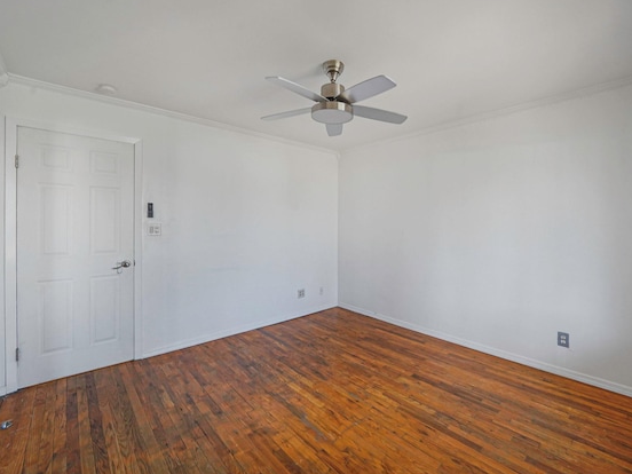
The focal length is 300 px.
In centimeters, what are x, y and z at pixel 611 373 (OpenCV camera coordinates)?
(244, 112, 242)

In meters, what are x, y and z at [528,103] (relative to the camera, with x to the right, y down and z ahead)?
(2.01, -1.26, 2.79)

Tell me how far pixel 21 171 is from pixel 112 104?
36.6 inches

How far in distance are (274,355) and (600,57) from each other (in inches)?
143

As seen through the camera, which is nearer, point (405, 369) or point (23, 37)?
point (23, 37)

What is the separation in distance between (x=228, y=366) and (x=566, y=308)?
3137 mm

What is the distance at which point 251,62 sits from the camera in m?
2.20

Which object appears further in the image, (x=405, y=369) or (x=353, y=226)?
(x=353, y=226)

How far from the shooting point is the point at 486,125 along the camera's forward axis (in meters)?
3.14

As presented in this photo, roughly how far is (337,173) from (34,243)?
3641 millimetres

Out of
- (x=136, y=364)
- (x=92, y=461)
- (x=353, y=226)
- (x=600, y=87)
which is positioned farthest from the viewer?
(x=353, y=226)

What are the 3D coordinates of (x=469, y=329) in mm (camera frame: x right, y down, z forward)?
(1709, 1018, 3315)

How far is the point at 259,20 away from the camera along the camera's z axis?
1742mm

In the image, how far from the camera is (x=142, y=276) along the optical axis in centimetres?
311

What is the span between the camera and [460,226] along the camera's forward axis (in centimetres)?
338

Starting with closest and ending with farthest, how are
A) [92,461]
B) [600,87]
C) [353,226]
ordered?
[92,461], [600,87], [353,226]

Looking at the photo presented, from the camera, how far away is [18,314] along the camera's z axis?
256cm

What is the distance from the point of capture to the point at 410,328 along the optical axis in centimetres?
389

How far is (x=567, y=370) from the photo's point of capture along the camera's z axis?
104 inches

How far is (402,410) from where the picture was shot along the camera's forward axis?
222cm

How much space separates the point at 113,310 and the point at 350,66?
3.01 metres

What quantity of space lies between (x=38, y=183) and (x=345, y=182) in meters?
3.52

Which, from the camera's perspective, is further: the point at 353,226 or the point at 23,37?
the point at 353,226
